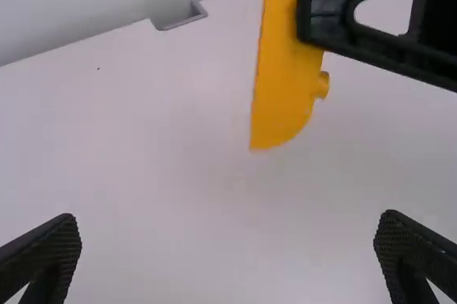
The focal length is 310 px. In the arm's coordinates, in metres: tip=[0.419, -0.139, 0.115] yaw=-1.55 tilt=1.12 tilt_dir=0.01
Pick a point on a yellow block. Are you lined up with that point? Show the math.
Yellow block: at (292, 80)
Spot straight below the gripper: (226, 298)
Offset right in the image ≈ 0.021 m
Offset up in the image ≈ 0.041 m
Image right, in the arm's axes = (cos(yaw), sin(yaw)) = (cos(-1.55), sin(-1.55)) = (0.021, -1.000)
Image up, in the arm's axes = (-sin(yaw), cos(yaw)) = (1.000, 0.021)
Move = offset right × image right + offset up × image up = 0.021 × (0.021, -1.000) + 0.041 × (1.000, 0.021) = (0.041, -0.020) m
Target = tip + move = (0.419, -0.139) + (0.041, -0.020) = (0.460, -0.159) m
Length of the move = √(0.041² + (-0.020)²) = 0.046 m
Lined up (within 0.02 m)? 0.046 ≥ 0.02, so no
